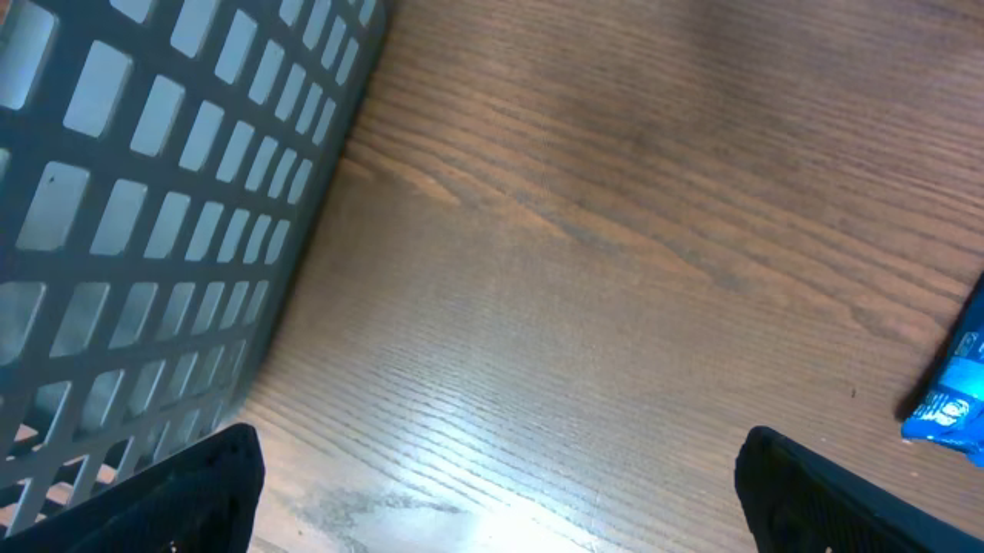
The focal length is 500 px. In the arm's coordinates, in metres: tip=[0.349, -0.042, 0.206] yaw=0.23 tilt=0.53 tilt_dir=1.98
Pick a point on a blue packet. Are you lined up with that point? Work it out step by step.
Blue packet: pixel (944, 421)
Where the gripper would land: (528, 354)
Offset right in the image ≈ 0.224 m
Offset up in the image ≈ -0.030 m
Image right, in the arm's axes = (cos(yaw), sin(yaw)) = (cos(0.23), sin(0.23)) = (0.974, 0.228)
Image up, in the arm's axes = (-sin(yaw), cos(yaw)) = (-0.228, 0.974)
Move = offset right × image right + offset up × image up = 0.224 × (0.974, 0.228) + (-0.030) × (-0.228, 0.974) = (0.225, 0.022) m
New position = tip + move = (0.349, -0.042) + (0.225, 0.022) = (0.574, -0.020) m
Distance to move = √(0.225² + 0.022²) = 0.226 m
Lined up (within 0.02 m)? 0.226 ≥ 0.02, so no
